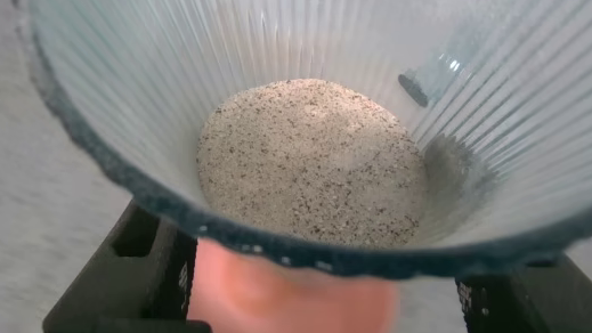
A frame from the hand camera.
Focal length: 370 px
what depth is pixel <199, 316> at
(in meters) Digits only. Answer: 0.249
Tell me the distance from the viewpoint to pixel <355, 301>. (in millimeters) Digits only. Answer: 247
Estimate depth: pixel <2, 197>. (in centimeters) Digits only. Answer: 24.7
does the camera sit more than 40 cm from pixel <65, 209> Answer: no
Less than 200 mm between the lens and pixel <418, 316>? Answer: no
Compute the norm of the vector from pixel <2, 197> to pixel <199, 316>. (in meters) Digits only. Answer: 0.157
